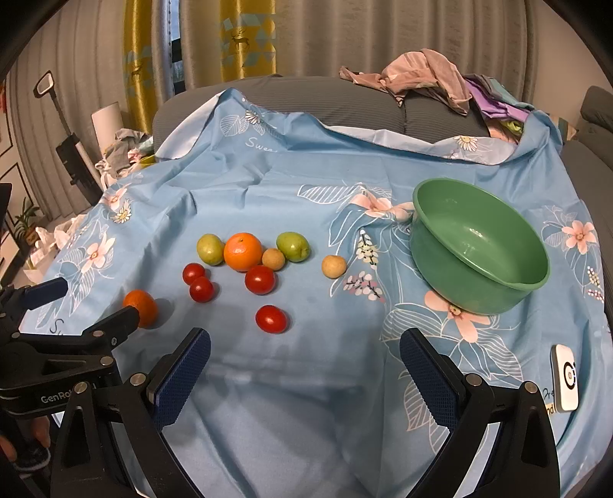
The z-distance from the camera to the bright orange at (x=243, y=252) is 25.4 cm.
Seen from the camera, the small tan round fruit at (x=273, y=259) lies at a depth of 26.3 cm.
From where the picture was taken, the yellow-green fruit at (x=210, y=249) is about 26.5 cm away.
